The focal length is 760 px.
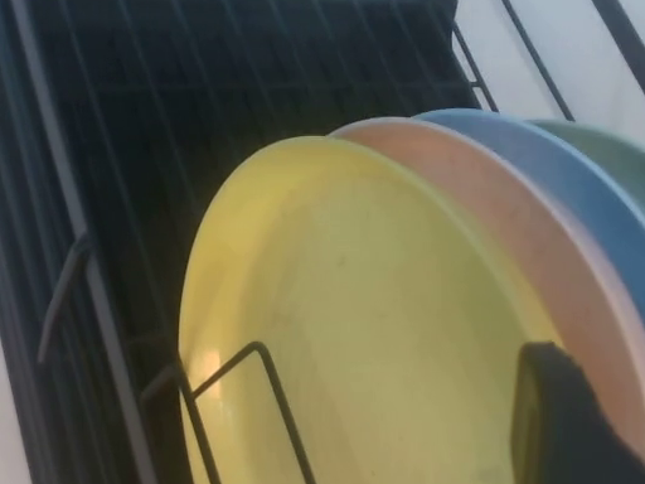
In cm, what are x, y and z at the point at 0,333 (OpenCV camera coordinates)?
(-12.8, 3.7, 30.9)

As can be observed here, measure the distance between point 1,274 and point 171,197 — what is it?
0.256ft

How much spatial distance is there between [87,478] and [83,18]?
0.725 feet

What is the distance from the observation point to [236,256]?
266mm

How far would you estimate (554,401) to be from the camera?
0.300 feet

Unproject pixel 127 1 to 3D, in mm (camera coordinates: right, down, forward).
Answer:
(-98, -122, 392)

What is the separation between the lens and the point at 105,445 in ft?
0.91

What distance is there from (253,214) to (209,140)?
5.05 inches

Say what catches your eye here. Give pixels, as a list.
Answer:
- pink plate (541, 241)
- blue plate (615, 228)

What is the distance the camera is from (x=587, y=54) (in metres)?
0.50

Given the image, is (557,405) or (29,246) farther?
(29,246)

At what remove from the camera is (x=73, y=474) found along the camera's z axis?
276 millimetres

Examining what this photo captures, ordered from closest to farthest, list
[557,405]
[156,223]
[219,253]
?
[557,405], [219,253], [156,223]

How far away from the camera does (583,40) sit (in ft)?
1.65

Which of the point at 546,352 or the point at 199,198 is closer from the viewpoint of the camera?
the point at 546,352

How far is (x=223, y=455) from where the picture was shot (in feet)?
0.91

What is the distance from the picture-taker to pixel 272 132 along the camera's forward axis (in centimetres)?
38.7

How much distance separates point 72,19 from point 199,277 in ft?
0.56
